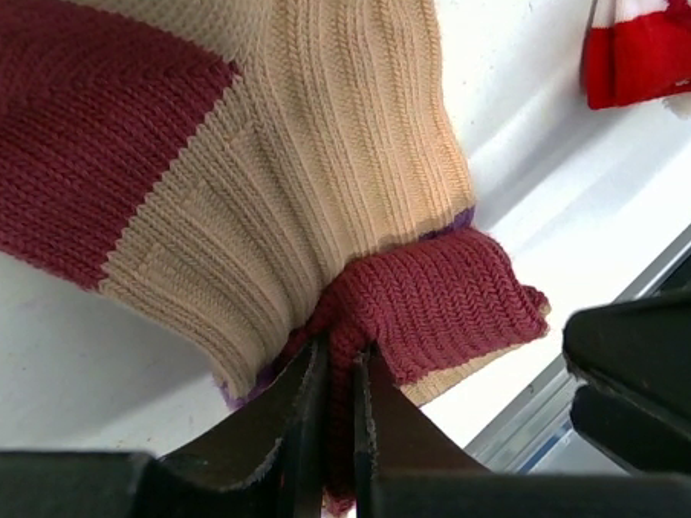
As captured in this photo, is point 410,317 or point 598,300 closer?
point 410,317

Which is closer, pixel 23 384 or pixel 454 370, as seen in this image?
pixel 23 384

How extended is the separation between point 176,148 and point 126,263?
0.020 metres

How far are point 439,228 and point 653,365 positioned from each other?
0.058 m

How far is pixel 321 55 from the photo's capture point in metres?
0.107

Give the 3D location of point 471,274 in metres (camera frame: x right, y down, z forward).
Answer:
(0.030, 0.004, 0.142)

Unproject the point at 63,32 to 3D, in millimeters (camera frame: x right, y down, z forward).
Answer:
(-34, -27, 74)

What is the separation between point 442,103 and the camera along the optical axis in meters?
0.134

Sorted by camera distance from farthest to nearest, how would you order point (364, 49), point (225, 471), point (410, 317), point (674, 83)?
1. point (674, 83)
2. point (410, 317)
3. point (364, 49)
4. point (225, 471)

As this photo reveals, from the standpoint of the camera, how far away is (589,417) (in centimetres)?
15.4

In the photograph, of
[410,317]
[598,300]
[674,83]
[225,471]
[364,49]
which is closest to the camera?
[225,471]

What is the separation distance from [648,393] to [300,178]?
8.1 centimetres

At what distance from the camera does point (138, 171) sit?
92 millimetres

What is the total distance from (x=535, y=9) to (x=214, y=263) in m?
0.103

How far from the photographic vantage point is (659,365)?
118mm

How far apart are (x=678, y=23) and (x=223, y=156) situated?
0.472 feet

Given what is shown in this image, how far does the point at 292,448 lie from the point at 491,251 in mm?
82

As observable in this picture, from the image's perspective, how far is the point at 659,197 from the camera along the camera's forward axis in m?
0.259

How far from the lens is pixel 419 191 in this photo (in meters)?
0.140

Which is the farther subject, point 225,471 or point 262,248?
point 262,248

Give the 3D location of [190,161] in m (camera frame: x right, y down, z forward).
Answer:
(-0.025, -0.016, 0.097)

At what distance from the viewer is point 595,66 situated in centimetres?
16.7

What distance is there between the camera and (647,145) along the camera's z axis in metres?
0.225
